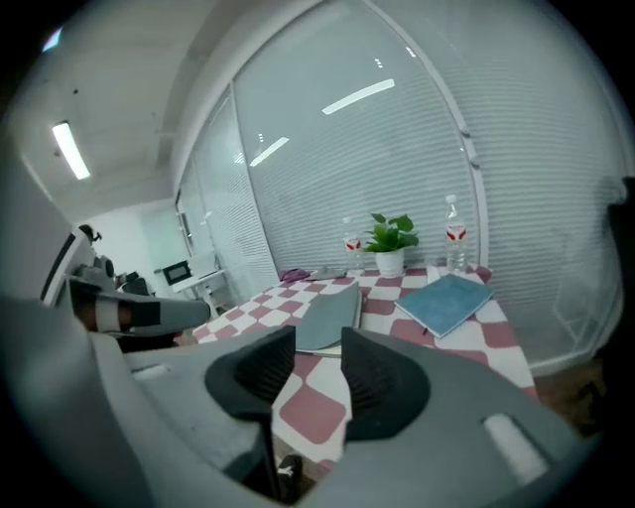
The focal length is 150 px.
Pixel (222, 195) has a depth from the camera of one hundred eighteen centimetres.
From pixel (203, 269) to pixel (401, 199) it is one hundred ninety-nine centimetres.
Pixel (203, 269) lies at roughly one hundred fifty-two centimetres from the camera.
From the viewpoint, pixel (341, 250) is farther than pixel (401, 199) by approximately twenty centimetres.
